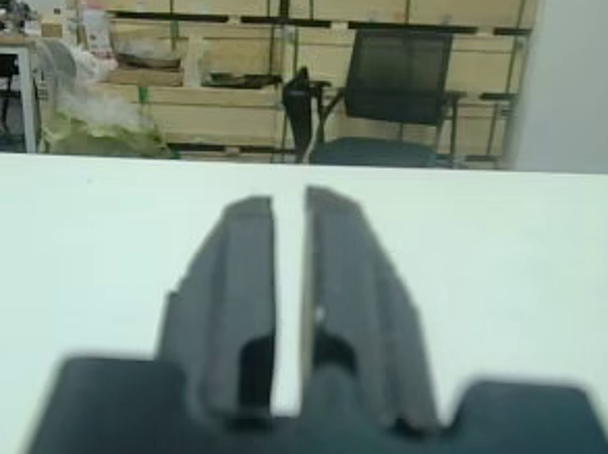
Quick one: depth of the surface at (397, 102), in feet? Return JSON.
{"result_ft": 10.1}
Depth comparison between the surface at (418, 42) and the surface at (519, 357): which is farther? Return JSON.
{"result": "surface at (418, 42)"}
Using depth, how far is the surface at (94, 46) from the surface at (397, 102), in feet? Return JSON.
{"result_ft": 5.2}
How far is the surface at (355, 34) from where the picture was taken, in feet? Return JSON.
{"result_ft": 10.0}
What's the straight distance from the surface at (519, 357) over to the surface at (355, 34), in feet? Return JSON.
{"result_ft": 9.5}
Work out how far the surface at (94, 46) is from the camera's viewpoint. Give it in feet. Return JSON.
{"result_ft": 10.6}
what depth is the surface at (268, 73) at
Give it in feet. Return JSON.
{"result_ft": 11.1}
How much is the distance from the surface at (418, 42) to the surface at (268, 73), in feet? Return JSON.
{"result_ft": 2.7}
